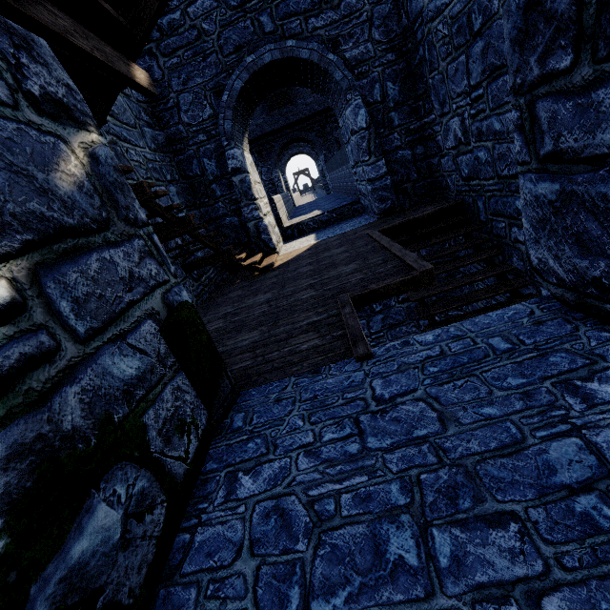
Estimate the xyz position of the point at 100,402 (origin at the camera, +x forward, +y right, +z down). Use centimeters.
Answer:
(146, -98, 47)

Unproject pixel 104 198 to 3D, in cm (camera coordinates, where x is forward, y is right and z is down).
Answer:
(197, -130, -69)

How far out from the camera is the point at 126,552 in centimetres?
134

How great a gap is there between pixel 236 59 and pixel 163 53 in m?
1.63

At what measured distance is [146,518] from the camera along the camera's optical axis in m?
1.49

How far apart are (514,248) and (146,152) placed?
289 inches

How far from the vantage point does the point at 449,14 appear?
506cm

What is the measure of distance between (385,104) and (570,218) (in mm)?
6651

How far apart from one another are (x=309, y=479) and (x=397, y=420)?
62 cm

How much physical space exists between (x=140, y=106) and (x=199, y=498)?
26.2ft

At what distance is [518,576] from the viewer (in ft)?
3.45

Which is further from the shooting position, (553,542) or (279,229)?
(279,229)

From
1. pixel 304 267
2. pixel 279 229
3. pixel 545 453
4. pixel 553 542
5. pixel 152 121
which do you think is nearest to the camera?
pixel 553 542

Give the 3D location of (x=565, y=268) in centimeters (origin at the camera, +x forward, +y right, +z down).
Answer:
(213, 182, -26)

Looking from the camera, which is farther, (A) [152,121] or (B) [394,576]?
(A) [152,121]

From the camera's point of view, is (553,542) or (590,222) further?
(590,222)

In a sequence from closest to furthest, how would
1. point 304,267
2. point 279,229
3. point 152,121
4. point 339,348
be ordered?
point 339,348, point 304,267, point 152,121, point 279,229

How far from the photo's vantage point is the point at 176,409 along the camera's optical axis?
1.99 meters

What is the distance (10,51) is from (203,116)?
6476 millimetres

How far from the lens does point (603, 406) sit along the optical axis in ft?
4.88

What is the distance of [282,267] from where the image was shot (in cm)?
684

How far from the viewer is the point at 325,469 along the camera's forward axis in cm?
172

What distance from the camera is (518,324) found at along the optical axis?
229 cm
